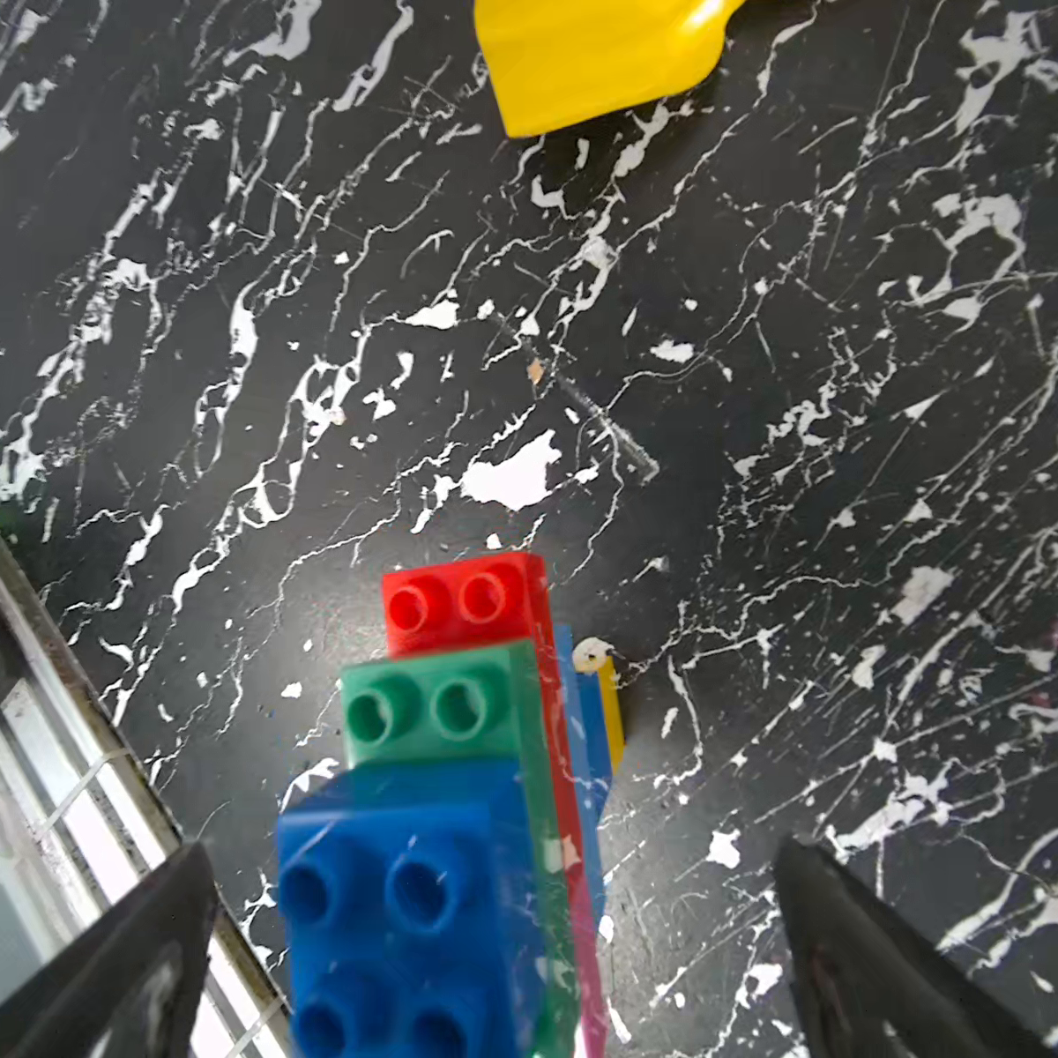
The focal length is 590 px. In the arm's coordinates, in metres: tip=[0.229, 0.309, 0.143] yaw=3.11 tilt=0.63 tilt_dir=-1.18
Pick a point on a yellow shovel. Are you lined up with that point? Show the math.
Yellow shovel: at (580, 60)
Going straight down, the gripper lands at: (601, 725)
Gap right in the picture: about -0.002 m
Gap up in the picture: about 0.224 m
Picture right, in the arm's axes = (cos(yaw), sin(yaw)) = (cos(3.11), sin(3.11)) = (-1.000, 0.032)
Picture up, in the arm's axes = (-sin(yaw), cos(yaw)) = (-0.032, -1.000)
Move = gap right * picture right + gap up * picture up = -0.002 * (-1.000, 0.032) + 0.224 * (-0.032, -1.000) = (-0.005, -0.224) m
Target = tip + move = (0.229, 0.309) + (-0.005, -0.224) = (0.224, 0.085) m
Length of the move = sqrt((-0.005)^2 + (-0.224)^2) = 0.224 m
Lined up (within 0.02 m)? 0.224 >= 0.02, so no
